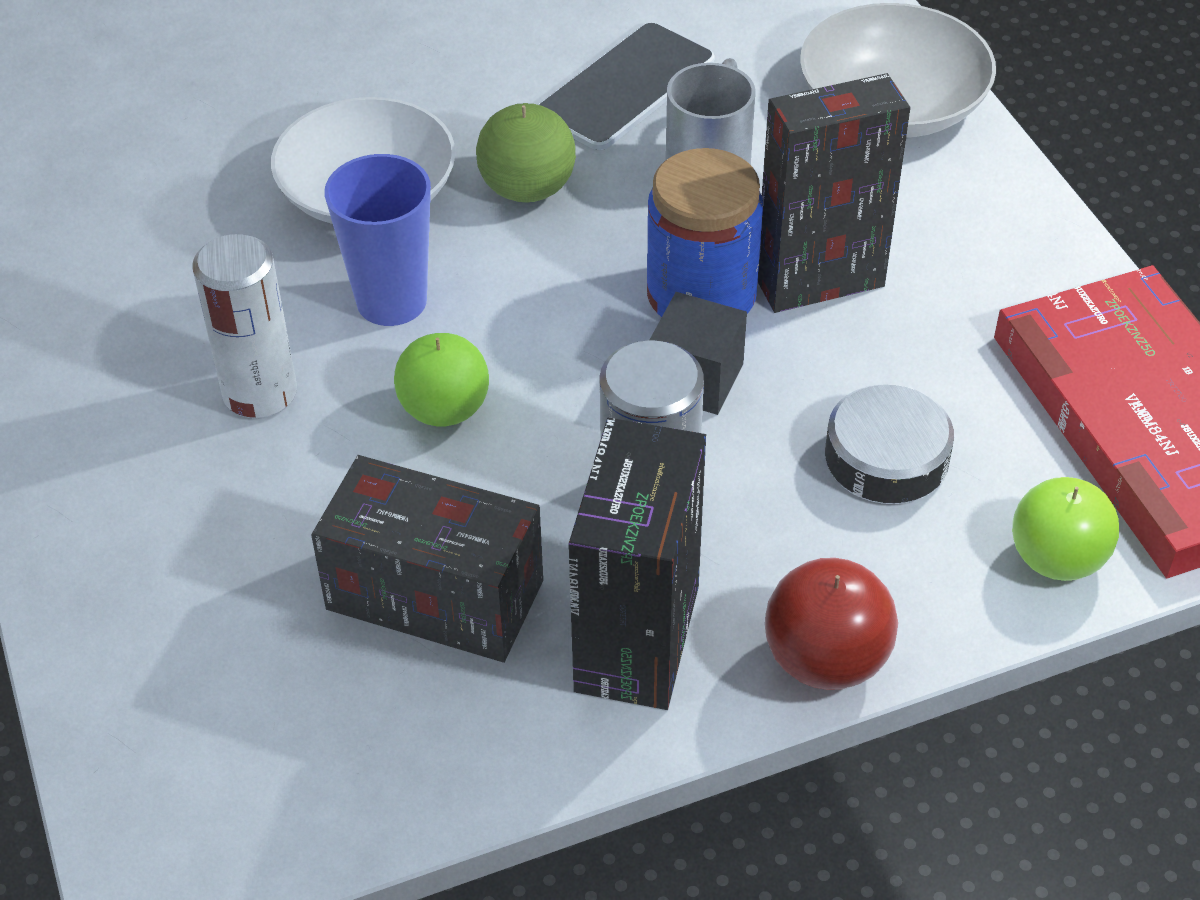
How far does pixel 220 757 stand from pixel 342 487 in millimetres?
182

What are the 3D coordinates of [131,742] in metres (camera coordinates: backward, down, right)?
(-1.188, 0.180, -0.288)

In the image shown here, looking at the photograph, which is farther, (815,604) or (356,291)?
(356,291)

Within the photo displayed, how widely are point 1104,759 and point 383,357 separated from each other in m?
0.926

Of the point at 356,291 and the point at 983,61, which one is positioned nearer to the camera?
the point at 356,291

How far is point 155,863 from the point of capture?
1.134 metres

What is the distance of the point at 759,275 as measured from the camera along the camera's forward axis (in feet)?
4.717

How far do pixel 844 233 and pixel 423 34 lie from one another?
46.4cm

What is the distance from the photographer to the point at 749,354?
139.9cm

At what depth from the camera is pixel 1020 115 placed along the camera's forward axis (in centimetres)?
258.0

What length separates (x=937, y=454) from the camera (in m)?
1.289

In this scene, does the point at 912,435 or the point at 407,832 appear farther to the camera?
the point at 912,435

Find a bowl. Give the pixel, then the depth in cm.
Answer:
(355, 137), 154.0 cm

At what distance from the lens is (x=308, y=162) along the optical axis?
1.521 meters

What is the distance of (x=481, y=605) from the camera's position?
3.884ft

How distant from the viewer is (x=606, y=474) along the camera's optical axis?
3.693ft

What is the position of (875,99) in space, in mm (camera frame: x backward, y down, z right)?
(-1317, -239, 188)

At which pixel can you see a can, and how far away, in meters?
(245, 325), 1.288 meters

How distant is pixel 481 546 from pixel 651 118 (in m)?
0.522
